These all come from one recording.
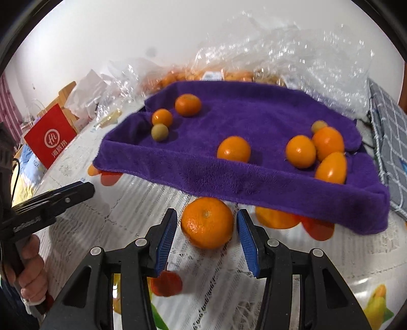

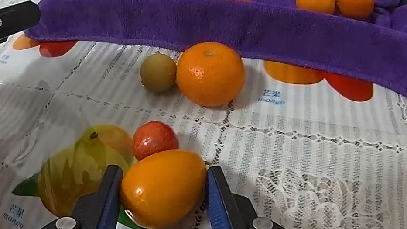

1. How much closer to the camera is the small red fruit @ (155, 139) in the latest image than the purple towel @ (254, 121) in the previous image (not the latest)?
8.0 centimeters
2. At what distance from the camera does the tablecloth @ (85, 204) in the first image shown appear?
15.5 centimeters
